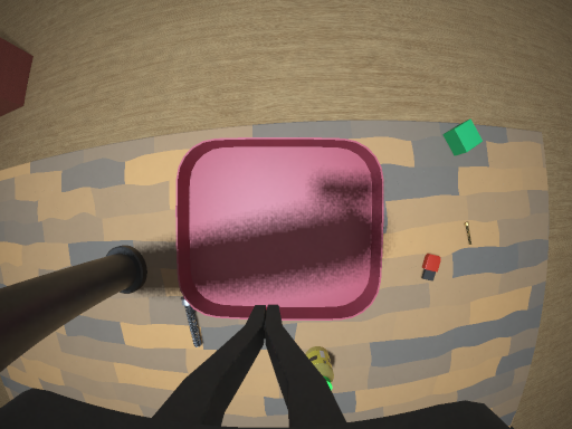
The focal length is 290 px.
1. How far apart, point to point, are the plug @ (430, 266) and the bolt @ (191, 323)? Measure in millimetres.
Somewhere around 431 mm.
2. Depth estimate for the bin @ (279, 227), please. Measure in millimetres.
Roughly 479 mm from the viewpoint.
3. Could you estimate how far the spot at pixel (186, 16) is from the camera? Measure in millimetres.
Somewhere near 1387 mm.
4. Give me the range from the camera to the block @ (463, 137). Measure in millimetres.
Maybe 427 mm.
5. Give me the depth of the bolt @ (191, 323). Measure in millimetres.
469 mm or so.
